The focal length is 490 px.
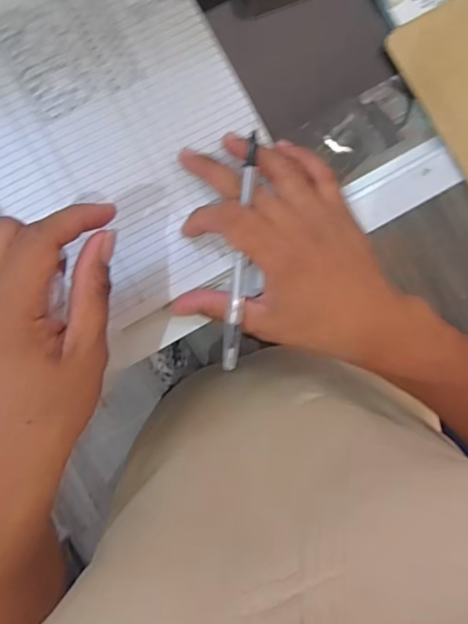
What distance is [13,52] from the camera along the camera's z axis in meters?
0.312

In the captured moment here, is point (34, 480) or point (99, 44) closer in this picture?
point (34, 480)

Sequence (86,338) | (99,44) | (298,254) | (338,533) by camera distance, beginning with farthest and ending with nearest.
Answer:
(99,44), (298,254), (86,338), (338,533)

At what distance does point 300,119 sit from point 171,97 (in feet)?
0.825

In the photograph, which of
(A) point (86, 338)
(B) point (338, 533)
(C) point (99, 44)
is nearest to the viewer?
(B) point (338, 533)

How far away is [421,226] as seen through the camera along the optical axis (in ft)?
4.367

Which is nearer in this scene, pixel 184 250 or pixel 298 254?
pixel 298 254

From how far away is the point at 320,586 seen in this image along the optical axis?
7.82 inches

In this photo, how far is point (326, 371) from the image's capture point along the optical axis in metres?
0.391

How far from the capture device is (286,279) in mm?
292

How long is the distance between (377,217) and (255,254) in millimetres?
109

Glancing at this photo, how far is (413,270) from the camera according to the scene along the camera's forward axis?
136.0 centimetres

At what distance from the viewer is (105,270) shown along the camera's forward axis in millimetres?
261

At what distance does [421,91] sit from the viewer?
332mm

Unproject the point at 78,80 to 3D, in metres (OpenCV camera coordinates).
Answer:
(-0.106, -0.160, 0.317)

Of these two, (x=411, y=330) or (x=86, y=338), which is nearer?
(x=86, y=338)

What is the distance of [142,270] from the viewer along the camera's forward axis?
1.085 feet

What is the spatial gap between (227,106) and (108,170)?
9.6 centimetres

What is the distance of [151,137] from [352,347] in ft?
0.647

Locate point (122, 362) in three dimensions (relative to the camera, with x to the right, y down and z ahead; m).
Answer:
(-0.072, 0.030, 0.324)

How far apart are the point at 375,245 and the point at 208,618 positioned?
1.200 metres

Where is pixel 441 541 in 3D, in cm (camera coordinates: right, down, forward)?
(8.7, 9.4, 21.8)

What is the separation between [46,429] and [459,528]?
0.193 meters
